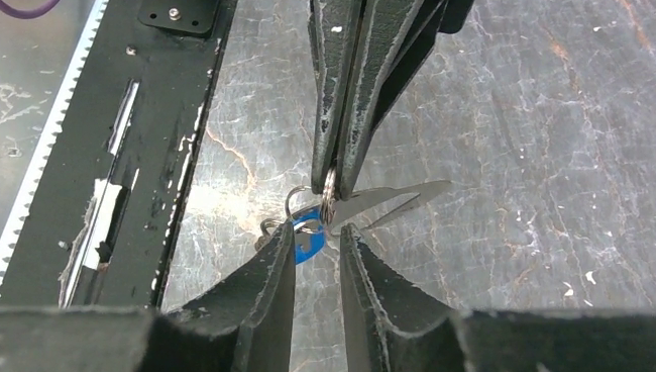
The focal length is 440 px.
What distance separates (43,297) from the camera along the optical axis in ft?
1.065

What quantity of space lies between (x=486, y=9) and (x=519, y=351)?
49.3 cm

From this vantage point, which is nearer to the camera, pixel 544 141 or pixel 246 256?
pixel 246 256

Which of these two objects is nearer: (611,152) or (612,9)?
(611,152)

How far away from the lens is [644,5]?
0.479 metres

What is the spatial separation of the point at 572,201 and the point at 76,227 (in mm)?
426

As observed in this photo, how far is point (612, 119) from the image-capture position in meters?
0.427

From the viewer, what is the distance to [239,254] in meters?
0.353

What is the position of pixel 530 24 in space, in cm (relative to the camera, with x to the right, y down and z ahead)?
(21.2, -16.8, 45.5)

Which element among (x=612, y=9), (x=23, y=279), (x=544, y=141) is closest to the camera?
(x=23, y=279)

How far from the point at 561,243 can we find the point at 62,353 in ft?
1.367

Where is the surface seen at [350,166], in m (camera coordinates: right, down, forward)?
(0.007, -0.006, 0.139)

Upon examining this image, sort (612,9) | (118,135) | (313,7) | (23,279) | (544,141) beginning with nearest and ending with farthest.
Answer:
1. (313,7)
2. (23,279)
3. (118,135)
4. (544,141)
5. (612,9)

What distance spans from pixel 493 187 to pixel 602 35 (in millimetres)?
224

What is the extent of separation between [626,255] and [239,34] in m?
0.405

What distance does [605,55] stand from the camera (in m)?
0.451

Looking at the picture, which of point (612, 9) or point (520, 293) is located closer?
point (520, 293)

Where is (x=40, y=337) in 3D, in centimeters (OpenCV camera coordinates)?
(-2.1, 1.1, 3.2)

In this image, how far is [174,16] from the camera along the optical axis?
0.403 metres

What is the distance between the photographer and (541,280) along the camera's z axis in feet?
1.211

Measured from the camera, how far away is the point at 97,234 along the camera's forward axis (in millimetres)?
345

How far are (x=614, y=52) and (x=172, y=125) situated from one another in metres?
0.450

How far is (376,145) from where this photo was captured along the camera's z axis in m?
0.395
